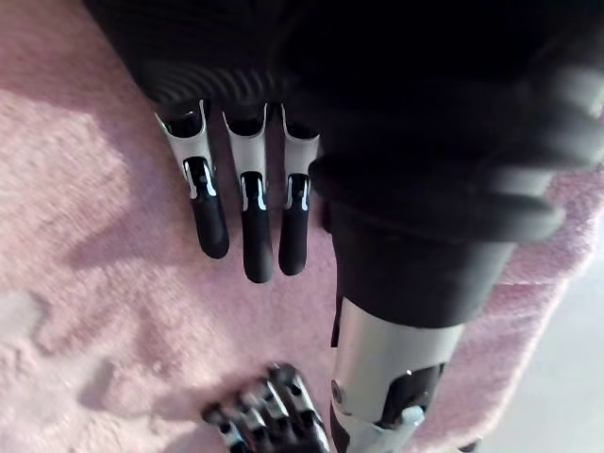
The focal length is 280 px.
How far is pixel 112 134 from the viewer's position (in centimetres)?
11.2

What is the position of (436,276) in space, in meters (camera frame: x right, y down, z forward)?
(0.025, 0.008, 0.055)

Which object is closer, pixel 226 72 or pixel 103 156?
pixel 226 72

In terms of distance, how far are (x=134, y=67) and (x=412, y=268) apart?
0.080m

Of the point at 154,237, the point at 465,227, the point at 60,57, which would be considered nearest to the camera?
the point at 465,227

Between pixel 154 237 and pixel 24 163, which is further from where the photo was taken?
pixel 154 237

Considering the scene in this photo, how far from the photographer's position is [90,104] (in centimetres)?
10.4

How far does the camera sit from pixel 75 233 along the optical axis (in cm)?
12.4

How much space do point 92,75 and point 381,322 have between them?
12.6 cm

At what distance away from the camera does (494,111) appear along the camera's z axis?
4.8 centimetres

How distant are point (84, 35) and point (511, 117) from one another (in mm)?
126

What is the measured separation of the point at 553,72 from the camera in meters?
0.044

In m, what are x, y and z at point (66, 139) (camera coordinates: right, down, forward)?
(-0.091, -0.037, 0.107)

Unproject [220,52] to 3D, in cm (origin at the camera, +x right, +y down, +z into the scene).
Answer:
(-1.9, -4.1, 6.3)

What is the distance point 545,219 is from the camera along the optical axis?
0.056m

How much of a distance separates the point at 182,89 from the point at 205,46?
0.057 feet

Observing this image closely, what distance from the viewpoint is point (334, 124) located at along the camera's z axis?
0.059 m

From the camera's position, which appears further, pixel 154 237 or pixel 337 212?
pixel 154 237

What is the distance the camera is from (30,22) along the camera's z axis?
0.281ft

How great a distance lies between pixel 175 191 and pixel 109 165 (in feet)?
0.084

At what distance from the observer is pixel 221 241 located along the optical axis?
0.132 meters

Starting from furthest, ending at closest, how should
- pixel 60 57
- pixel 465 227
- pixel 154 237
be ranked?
pixel 154 237, pixel 60 57, pixel 465 227

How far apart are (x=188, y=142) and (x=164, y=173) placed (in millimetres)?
26
